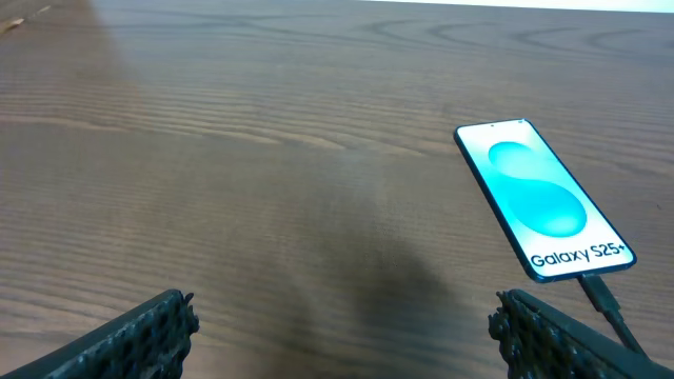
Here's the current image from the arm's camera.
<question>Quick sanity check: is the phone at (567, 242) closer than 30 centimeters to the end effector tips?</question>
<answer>Yes.</answer>
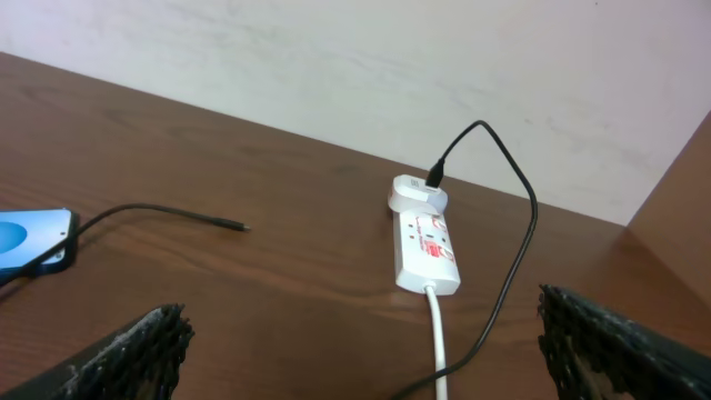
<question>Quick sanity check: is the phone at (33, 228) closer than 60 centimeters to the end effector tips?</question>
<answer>Yes.</answer>
